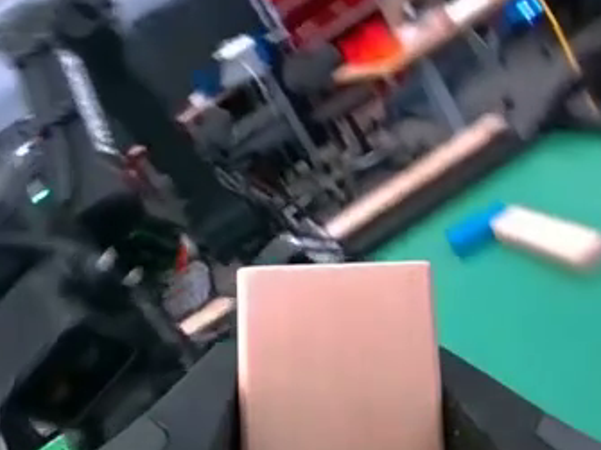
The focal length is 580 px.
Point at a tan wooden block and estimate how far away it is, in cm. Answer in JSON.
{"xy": [332, 411], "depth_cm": 8.0}
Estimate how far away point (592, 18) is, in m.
3.397
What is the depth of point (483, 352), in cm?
42.1
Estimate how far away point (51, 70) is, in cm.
40.4
